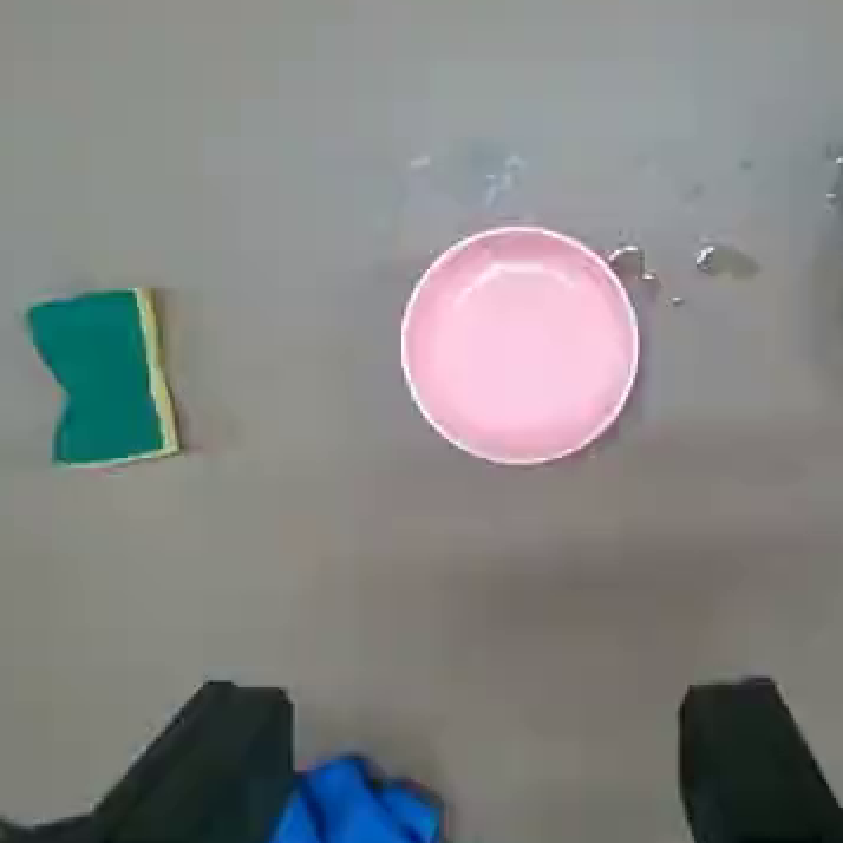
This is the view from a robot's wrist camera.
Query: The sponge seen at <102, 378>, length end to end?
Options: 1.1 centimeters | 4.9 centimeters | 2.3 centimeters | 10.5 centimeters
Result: 10.5 centimeters
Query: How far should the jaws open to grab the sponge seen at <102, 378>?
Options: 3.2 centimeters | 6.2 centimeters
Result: 6.2 centimeters
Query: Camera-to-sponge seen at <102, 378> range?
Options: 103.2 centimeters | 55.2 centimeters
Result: 55.2 centimeters
